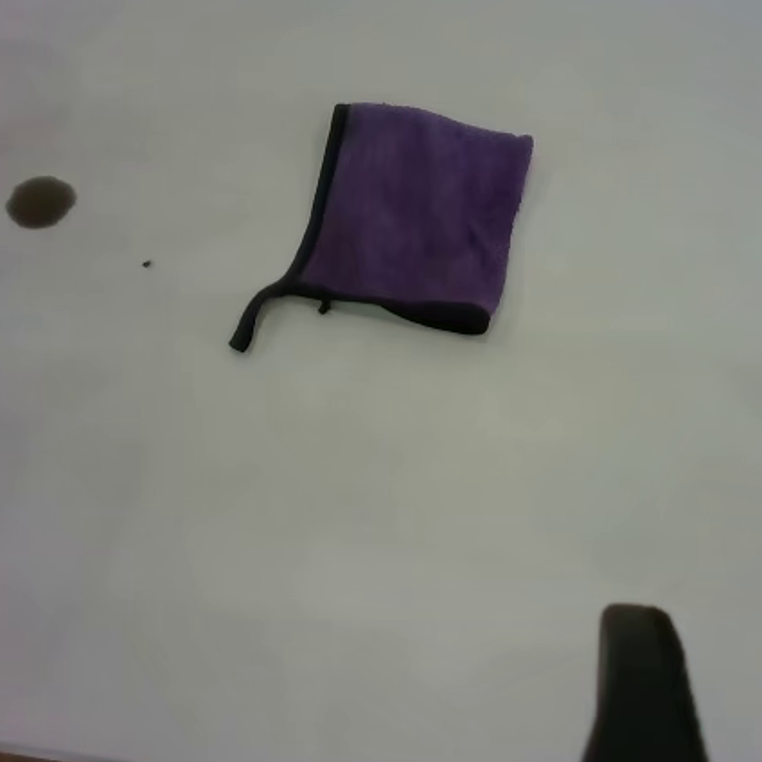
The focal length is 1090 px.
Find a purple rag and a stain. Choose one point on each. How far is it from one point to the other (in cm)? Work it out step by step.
Purple rag: at (421, 191), depth ≈ 57.9 cm
Stain: at (42, 202), depth ≈ 58.8 cm
Difference across the image ≈ 20.2 cm
Depth difference = 58.8 - 57.9 = 0.9 cm
Distance = √(difference across the image² + depth difference²) = √(20.2² + 0.9²) = 20.2 cm
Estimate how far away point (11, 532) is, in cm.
49.1
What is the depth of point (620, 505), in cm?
50.6
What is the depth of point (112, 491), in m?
0.50
